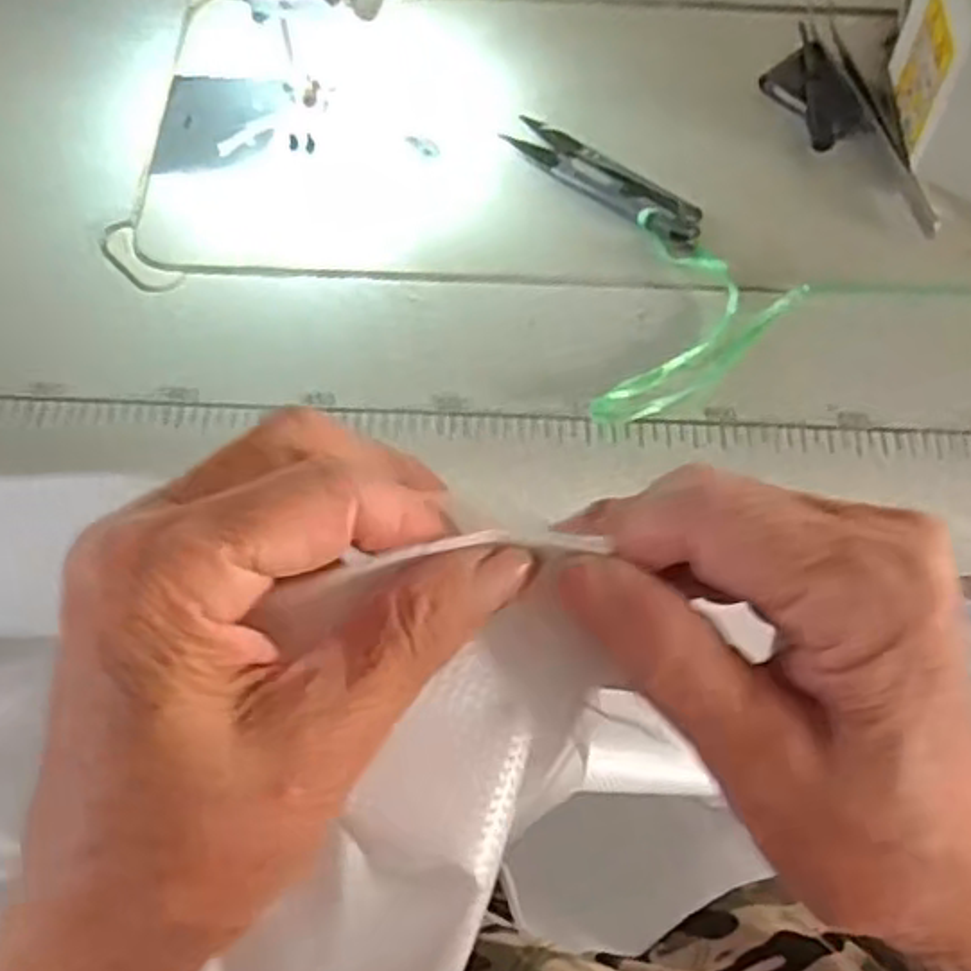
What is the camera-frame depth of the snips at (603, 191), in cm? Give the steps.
Edge pixels: (522, 126), (700, 241)
Real span parallel to the image plane ≈ 8.9 cm
Apparent span = √((700 - 522)² + (241 - 126)²) = 212 px
Focal length ≈ 1020 px
Depth = focal length · real span / apparent span = 1020 · 8.9 / 212 = 42.8 cm
